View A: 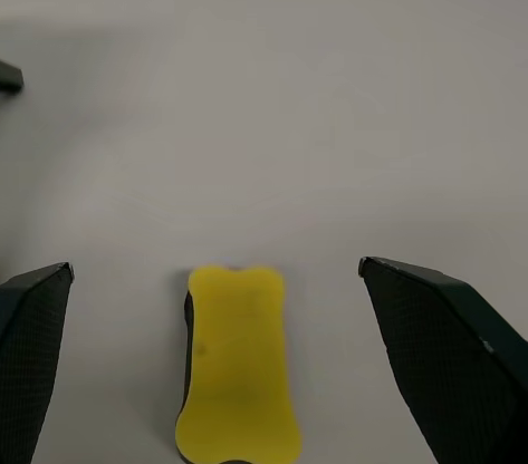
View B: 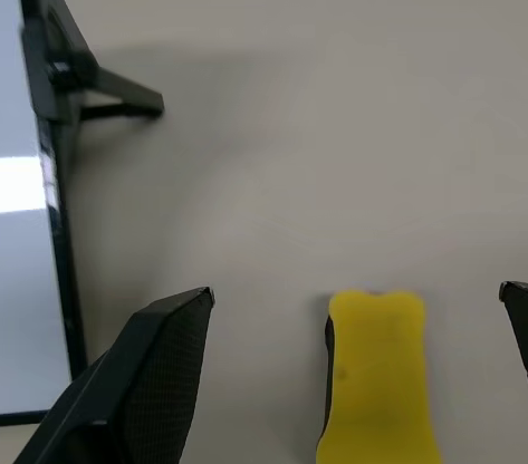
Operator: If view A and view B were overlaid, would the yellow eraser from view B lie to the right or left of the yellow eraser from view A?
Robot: Right
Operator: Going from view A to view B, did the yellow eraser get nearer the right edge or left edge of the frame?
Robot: Right edge
